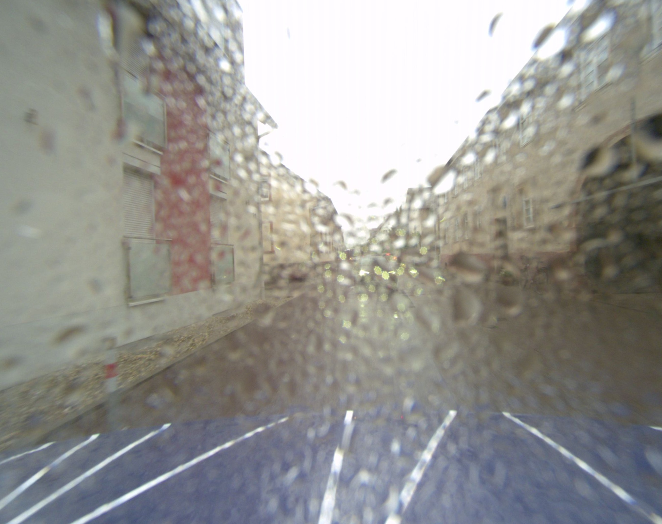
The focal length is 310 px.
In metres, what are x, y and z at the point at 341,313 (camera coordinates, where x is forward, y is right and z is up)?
(8.42, 0.32, -1.42)

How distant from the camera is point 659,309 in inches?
245

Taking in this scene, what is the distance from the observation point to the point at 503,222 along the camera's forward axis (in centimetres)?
1324

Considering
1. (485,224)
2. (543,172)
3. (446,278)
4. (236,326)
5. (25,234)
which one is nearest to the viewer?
(25,234)

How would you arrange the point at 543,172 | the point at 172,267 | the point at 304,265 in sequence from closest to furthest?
1. the point at 172,267
2. the point at 543,172
3. the point at 304,265

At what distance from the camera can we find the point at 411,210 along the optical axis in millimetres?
40143

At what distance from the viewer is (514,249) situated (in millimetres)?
11170

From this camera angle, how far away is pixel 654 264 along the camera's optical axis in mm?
6980

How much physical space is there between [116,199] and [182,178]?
1815mm

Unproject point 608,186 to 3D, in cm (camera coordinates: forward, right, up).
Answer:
(741, 720, 196)

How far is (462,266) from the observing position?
709 inches

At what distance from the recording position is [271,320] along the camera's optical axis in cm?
792

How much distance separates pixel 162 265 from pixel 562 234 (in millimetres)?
10148

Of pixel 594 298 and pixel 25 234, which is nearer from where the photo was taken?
pixel 25 234

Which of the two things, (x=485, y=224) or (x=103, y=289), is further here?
(x=485, y=224)

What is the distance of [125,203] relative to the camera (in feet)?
18.6

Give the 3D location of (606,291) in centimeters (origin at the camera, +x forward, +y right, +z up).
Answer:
(754, 724, -76)

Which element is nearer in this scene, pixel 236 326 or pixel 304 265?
pixel 236 326

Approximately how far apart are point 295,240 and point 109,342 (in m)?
14.6

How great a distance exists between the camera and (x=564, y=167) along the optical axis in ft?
26.3

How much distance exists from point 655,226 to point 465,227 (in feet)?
33.2

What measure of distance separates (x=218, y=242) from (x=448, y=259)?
17232mm

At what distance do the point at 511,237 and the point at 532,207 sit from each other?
5.10 ft
